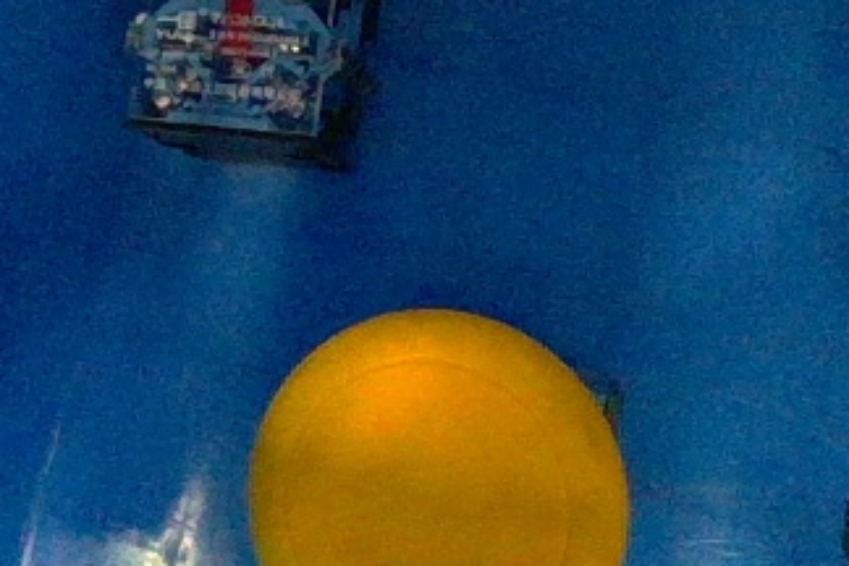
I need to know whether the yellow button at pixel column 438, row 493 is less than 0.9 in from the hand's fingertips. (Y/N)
Y
